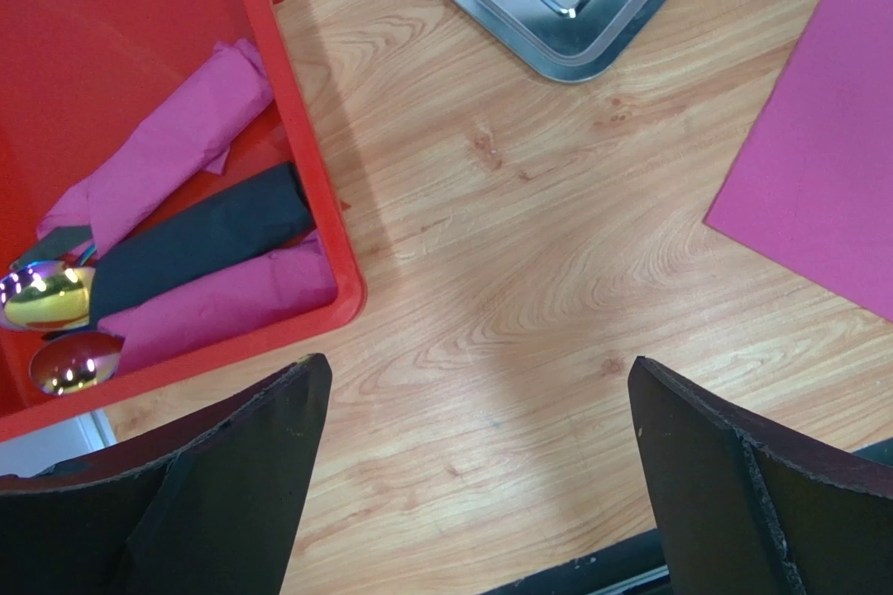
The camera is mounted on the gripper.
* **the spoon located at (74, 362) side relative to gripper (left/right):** Left
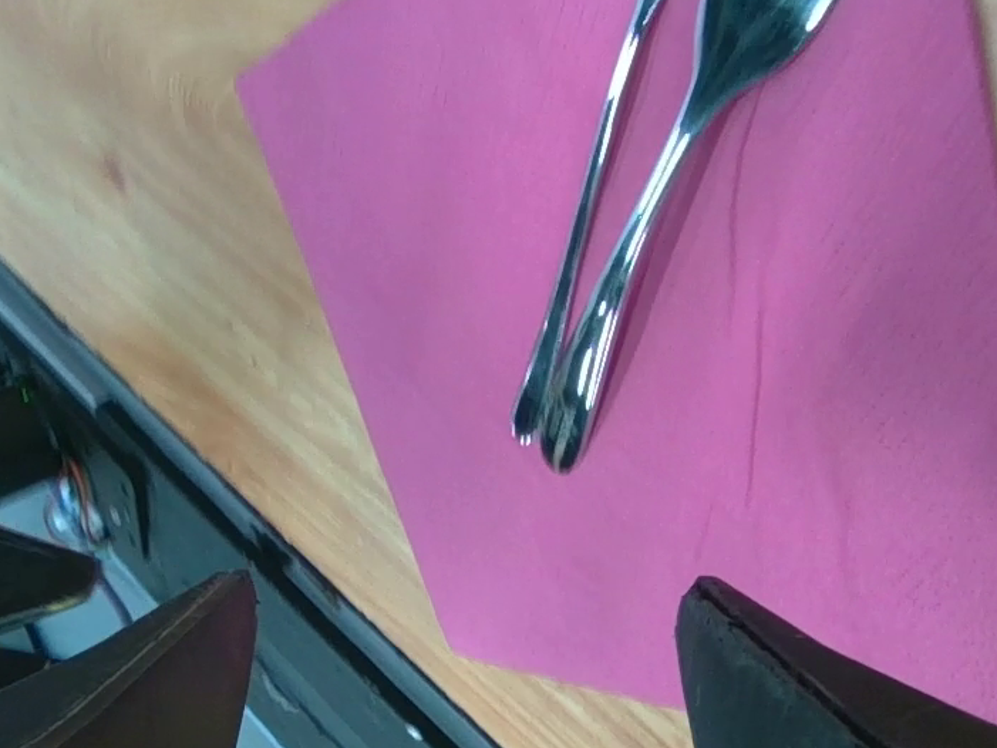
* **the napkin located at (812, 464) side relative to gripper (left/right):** Right
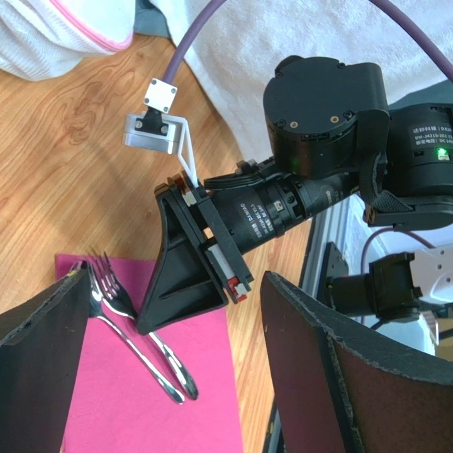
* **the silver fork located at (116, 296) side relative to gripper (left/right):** Left
